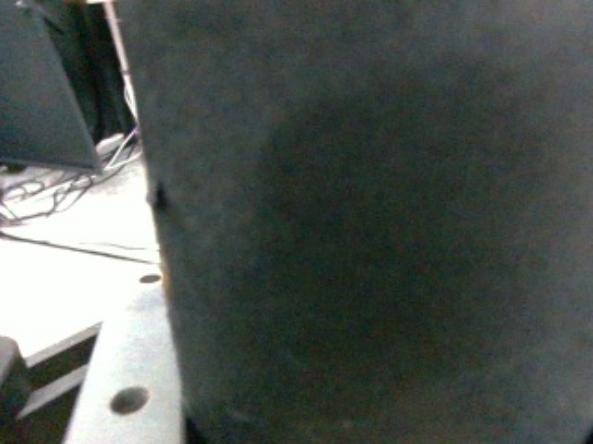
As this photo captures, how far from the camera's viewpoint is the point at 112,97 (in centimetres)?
176.2

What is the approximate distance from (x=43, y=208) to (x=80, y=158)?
228mm

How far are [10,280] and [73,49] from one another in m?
0.839

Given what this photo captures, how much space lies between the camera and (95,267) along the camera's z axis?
108.3 centimetres

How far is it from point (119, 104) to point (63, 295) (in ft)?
3.495

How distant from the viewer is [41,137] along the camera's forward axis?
1504mm

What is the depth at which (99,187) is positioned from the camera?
1.540 metres

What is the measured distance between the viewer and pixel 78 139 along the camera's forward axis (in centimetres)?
145.6

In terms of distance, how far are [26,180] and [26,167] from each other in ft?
0.367

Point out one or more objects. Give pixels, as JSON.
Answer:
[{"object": "black book", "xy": [412, 222]}]

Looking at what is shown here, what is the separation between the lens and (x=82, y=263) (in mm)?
1106

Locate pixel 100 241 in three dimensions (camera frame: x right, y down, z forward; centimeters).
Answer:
(-59.5, 6.0, 123.4)

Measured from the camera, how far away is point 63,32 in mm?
1334

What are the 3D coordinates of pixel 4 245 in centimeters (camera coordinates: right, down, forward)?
(-88.2, 7.0, 122.3)

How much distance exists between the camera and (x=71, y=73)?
1.451m
